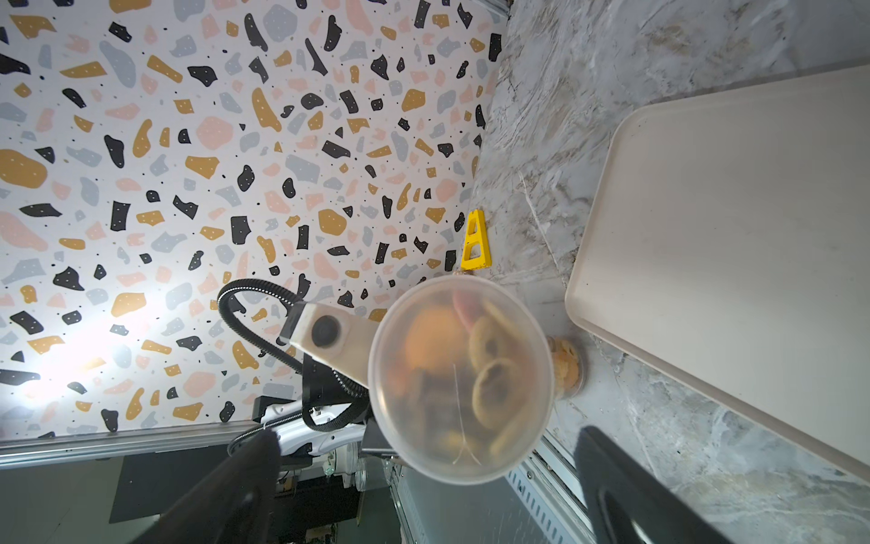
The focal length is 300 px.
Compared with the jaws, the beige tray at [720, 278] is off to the right.
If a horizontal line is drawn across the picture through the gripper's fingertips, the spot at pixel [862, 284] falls above it.
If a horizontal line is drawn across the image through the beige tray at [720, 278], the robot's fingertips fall below it.
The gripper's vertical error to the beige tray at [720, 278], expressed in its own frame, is 5.2 cm down.
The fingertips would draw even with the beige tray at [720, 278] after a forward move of 20.2 cm.
